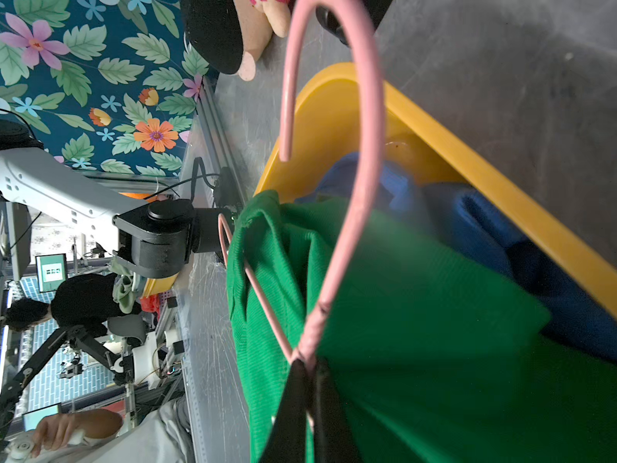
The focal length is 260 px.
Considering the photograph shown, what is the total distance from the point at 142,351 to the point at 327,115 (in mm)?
1038

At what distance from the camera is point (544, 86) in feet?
0.439

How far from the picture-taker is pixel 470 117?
0.526ft

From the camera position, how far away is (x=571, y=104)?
0.127 m

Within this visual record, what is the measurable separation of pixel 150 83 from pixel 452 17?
0.560m

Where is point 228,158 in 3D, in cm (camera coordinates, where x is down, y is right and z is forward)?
(-11.8, -13.8, 44.1)

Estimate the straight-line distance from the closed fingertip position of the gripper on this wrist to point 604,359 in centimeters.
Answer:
12.3

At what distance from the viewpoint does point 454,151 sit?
0.310ft

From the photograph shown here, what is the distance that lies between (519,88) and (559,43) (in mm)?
22

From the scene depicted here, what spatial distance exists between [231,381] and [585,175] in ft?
1.647

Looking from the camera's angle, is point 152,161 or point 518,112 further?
point 152,161

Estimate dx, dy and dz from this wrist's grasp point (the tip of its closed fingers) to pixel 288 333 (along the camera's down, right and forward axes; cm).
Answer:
(-1.0, -0.7, 1.1)

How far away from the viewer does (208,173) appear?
0.516 meters

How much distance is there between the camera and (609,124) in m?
0.118

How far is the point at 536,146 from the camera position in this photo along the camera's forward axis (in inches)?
5.40

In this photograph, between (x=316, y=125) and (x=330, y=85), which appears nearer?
(x=330, y=85)

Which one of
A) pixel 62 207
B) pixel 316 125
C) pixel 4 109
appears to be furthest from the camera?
pixel 4 109

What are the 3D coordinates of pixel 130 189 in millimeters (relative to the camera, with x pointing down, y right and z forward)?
(-104, -468, 668)

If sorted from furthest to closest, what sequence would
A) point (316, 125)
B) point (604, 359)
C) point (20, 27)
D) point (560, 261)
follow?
point (20, 27)
point (316, 125)
point (604, 359)
point (560, 261)

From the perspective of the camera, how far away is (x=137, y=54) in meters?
0.465

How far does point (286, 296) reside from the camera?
0.357 ft

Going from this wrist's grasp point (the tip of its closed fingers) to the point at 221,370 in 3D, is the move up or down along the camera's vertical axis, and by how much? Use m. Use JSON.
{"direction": "down", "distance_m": 0.196}

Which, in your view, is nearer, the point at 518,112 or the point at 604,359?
the point at 604,359

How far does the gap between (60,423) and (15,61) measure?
40.40 inches

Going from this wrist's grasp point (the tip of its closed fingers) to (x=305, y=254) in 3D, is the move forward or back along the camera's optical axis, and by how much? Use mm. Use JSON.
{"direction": "forward", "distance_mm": 19}

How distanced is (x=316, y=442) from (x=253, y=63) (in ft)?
1.155

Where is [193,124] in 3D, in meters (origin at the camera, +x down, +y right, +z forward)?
(-0.236, -0.270, 0.598)
